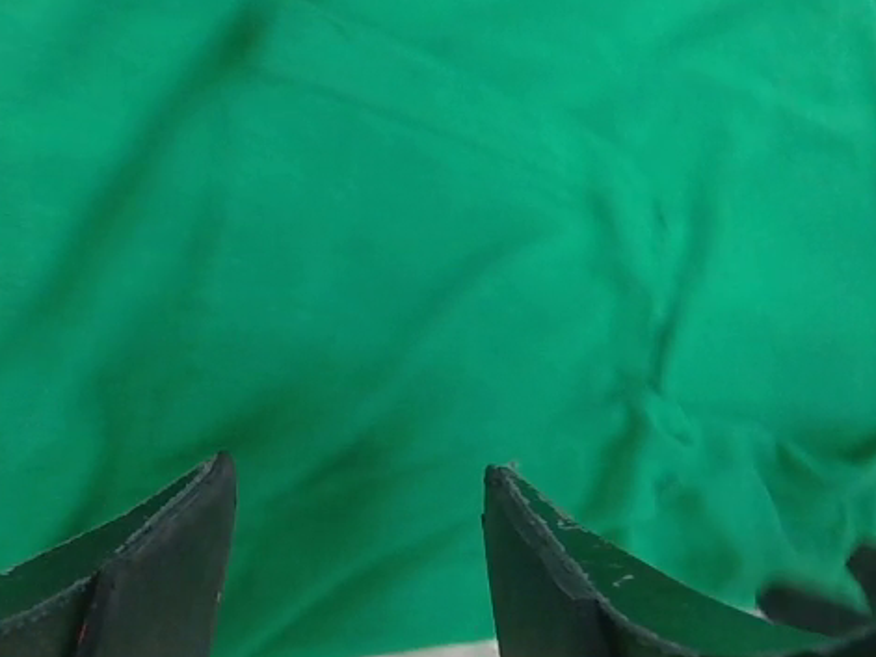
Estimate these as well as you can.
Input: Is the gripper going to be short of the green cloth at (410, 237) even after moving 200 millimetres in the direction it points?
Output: no
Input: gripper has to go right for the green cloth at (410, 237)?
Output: yes
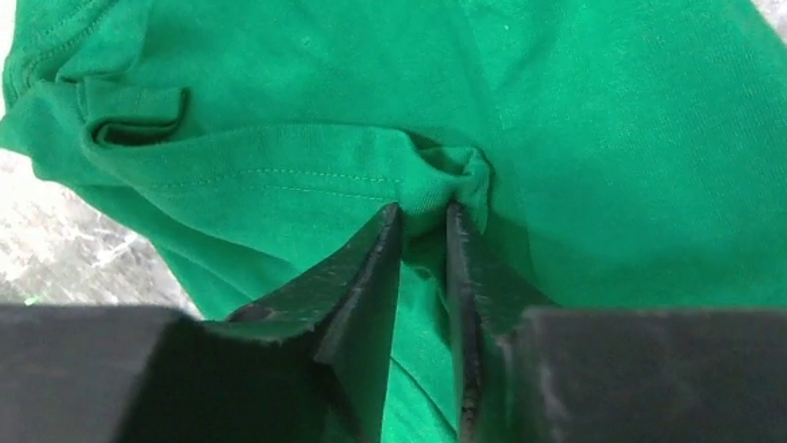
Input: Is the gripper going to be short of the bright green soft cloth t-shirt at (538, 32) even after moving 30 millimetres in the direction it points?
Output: no
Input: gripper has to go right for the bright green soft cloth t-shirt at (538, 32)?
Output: yes
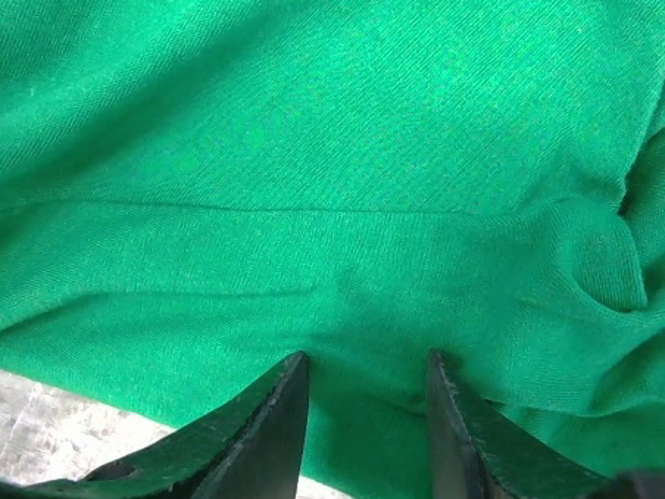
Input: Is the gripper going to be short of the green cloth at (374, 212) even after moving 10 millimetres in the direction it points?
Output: yes
